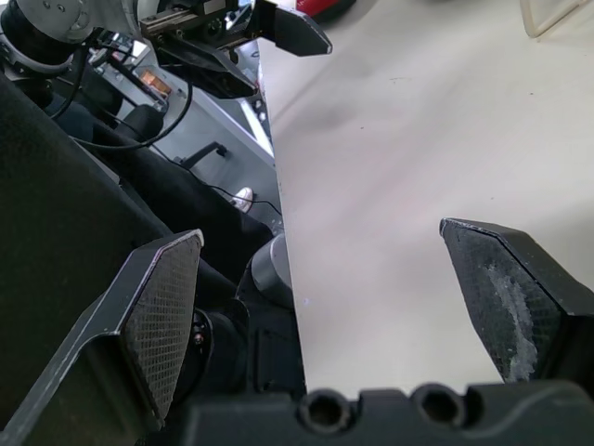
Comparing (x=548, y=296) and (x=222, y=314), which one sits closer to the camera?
(x=548, y=296)

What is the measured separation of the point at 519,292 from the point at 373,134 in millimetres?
193

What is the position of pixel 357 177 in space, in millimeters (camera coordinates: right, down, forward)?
(39, -28, 237)

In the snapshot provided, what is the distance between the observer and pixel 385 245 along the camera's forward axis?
19.9cm

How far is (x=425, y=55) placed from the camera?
0.26m

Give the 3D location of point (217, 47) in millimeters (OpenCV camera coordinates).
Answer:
(-56, -123, 258)

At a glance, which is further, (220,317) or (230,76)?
(220,317)

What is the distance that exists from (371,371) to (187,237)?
0.12m

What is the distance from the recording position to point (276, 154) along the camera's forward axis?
0.30 meters

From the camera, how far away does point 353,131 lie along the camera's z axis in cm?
26.2

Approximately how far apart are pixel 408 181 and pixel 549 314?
155 mm

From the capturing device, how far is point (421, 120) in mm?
229

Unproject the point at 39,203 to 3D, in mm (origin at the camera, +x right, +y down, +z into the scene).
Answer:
(-132, -9, 186)

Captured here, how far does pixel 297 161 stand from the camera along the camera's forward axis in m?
0.28

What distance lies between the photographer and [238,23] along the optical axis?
265 mm

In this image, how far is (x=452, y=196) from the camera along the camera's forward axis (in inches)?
7.42

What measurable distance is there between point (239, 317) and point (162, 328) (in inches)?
11.11

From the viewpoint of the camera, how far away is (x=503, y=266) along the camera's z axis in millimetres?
75

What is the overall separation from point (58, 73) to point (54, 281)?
0.688ft

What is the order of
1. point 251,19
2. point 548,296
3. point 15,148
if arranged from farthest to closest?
1. point 251,19
2. point 15,148
3. point 548,296

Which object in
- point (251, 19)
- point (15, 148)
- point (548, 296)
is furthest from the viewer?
point (251, 19)

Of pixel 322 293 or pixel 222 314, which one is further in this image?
pixel 222 314

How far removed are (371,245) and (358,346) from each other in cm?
5.5
